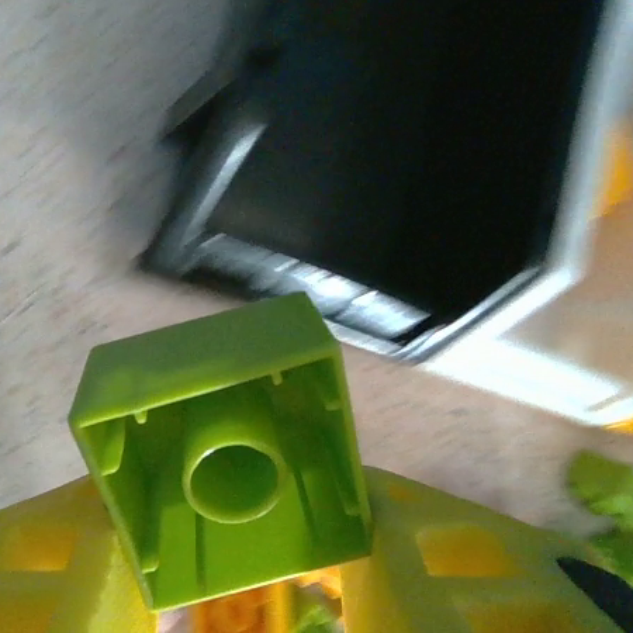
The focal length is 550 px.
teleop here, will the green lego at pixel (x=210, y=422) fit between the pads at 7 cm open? yes
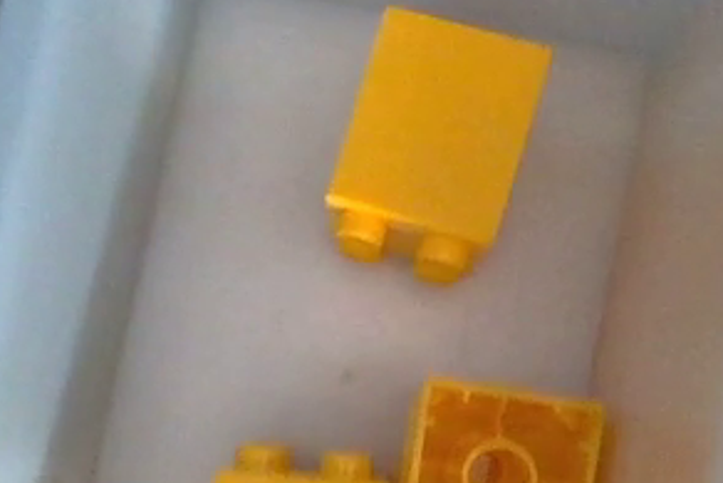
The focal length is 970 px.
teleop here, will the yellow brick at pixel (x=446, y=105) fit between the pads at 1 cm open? no
